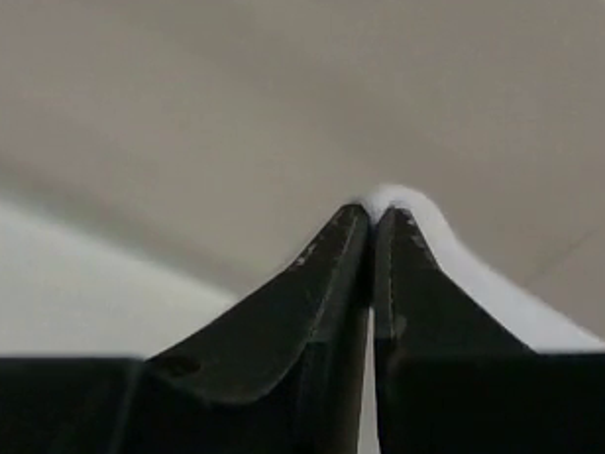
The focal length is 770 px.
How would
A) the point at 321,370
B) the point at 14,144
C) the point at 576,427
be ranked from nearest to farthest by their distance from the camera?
the point at 576,427
the point at 321,370
the point at 14,144

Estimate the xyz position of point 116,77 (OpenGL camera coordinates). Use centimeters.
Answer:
(-17.0, 13.9, -72.1)

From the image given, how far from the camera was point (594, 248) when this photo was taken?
1.00 metres

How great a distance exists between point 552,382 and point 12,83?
0.74m

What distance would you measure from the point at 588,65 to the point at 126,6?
1.597 ft

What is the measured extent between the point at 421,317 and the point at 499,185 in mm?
865

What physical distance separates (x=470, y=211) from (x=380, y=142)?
0.18 meters

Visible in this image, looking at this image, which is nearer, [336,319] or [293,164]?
[336,319]

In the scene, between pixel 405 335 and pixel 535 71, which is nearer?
pixel 405 335

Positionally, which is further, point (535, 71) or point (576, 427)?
point (535, 71)

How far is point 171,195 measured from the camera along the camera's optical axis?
2.757 ft

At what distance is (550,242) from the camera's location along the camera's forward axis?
3.340 feet

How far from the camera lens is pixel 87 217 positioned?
0.83m

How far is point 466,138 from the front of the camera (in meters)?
0.86

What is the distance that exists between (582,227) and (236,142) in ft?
1.64

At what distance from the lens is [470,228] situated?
97.0 centimetres

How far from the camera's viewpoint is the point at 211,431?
4.8 cm

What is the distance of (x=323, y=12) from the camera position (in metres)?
0.70

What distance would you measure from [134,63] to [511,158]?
0.45m

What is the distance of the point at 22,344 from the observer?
692 mm

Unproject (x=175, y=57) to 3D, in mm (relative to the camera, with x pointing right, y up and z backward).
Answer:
(-116, 158, -717)

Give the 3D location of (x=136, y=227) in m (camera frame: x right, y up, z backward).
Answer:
(-0.177, 0.003, -0.863)

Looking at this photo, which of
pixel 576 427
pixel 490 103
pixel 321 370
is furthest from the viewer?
pixel 490 103
